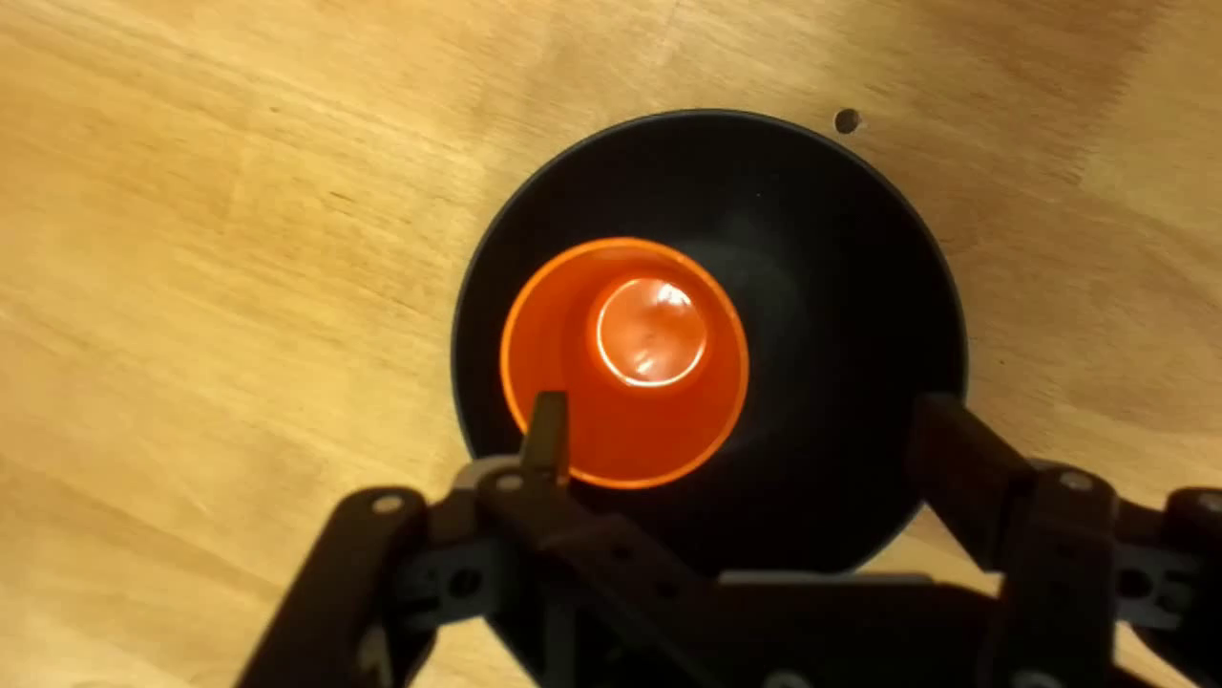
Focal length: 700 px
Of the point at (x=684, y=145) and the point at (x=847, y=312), the point at (x=684, y=145) is higher.
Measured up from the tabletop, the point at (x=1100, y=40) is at 0.00 m.
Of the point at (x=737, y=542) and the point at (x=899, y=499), the point at (x=899, y=499) is higher.
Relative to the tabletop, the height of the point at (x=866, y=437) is 0.03 m.
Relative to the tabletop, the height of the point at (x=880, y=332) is 0.03 m.
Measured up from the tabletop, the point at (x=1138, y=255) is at 0.00 m.
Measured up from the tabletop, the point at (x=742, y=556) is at 0.04 m.
